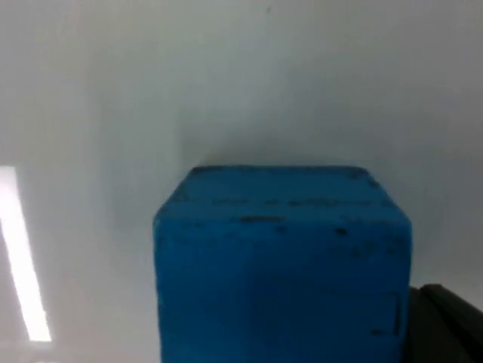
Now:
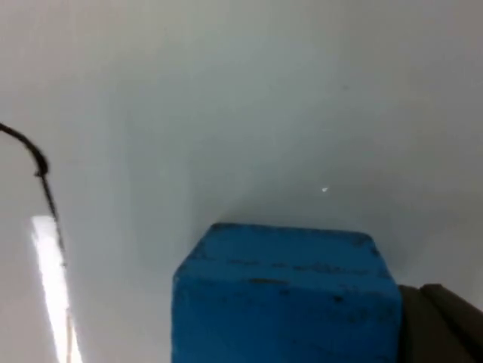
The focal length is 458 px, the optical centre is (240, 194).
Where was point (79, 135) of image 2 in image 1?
out of view
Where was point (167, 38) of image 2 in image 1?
out of view
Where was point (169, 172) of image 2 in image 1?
[74, 105]
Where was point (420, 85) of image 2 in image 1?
[344, 13]
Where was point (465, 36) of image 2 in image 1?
out of view
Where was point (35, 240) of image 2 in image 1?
out of view
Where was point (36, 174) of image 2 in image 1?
out of view
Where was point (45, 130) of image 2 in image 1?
out of view
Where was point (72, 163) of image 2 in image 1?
out of view
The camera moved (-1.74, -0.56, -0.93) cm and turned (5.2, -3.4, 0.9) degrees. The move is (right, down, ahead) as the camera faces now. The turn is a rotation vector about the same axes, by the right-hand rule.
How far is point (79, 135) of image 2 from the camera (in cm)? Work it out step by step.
In image 1: out of view, so can't triangulate
Depth ≈ 15.3 cm
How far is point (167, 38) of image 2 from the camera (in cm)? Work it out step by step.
In image 1: out of view, so can't triangulate
Depth ≈ 14.1 cm
